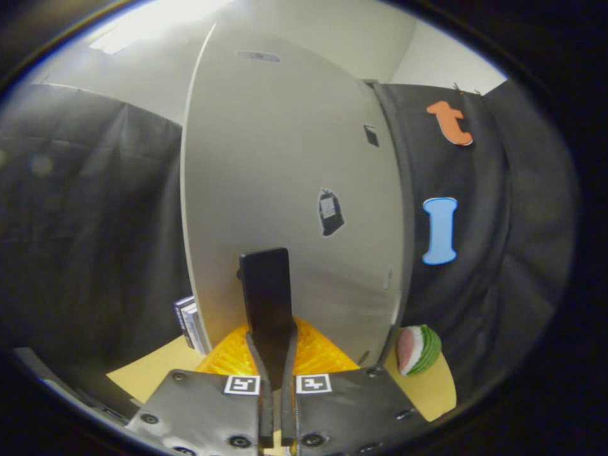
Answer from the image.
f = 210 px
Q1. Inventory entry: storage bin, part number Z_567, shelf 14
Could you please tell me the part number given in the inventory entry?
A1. Z_567

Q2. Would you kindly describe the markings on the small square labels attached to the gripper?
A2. Black-and-white square marker patterns

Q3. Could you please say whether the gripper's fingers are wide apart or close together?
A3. The gripper's fingers are close together.

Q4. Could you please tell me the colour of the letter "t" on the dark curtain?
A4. The letter "t" is orange.

Q5. Compute the depth of the toy watermelon slice at x=418, y=348 in camera coordinates. A rough figure will do. Spell it out.
A5. five hundred eight millimetres

Q6. Distance from camera: which is greater, the spot at x=151, y=370 or the point at x=163, y=246?
A6. the point at x=163, y=246

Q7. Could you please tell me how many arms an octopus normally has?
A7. Eight arms

